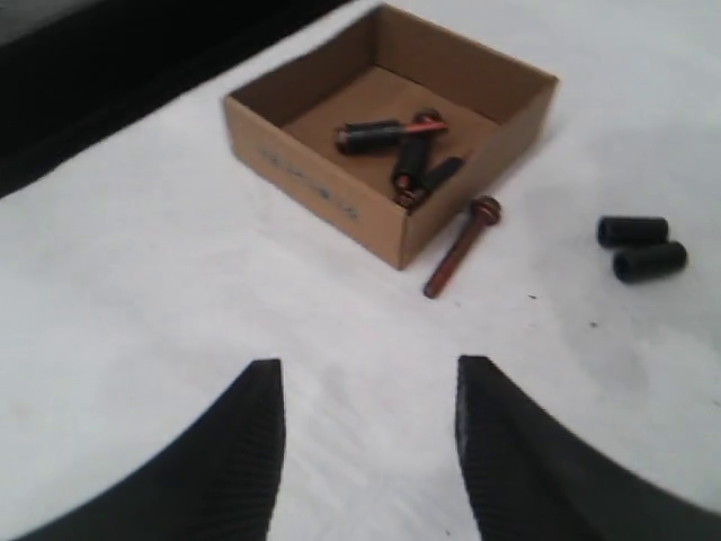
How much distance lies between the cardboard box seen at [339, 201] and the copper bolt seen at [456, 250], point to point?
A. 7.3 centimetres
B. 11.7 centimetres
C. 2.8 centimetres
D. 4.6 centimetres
A. 7.3 centimetres
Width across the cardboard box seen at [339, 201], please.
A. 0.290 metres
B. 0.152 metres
B. 0.152 metres
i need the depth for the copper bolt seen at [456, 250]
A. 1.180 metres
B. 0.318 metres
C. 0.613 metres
B. 0.318 metres
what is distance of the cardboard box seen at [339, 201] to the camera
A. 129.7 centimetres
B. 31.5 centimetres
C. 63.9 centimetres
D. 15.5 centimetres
B. 31.5 centimetres
